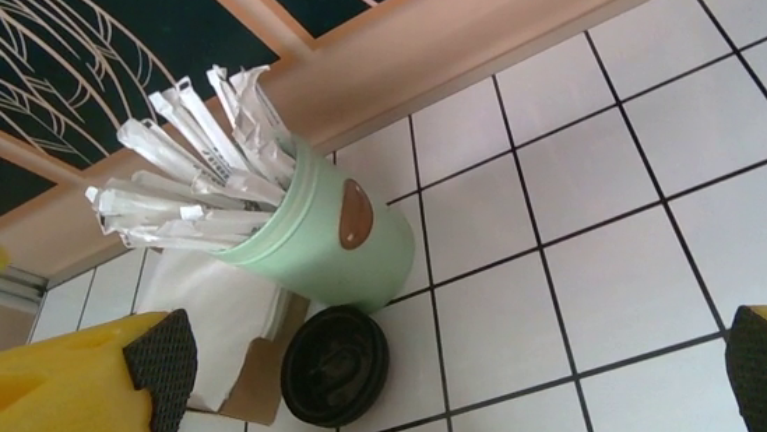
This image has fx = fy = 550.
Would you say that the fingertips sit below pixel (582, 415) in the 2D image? No.
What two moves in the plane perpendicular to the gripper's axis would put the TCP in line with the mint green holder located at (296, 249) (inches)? Move 4.3 inches left and 6.9 inches down.
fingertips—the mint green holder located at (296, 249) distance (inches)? I'd put it at 12.7 inches.
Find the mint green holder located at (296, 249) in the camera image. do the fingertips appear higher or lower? In the camera image, the fingertips appear lower than the mint green holder located at (296, 249).
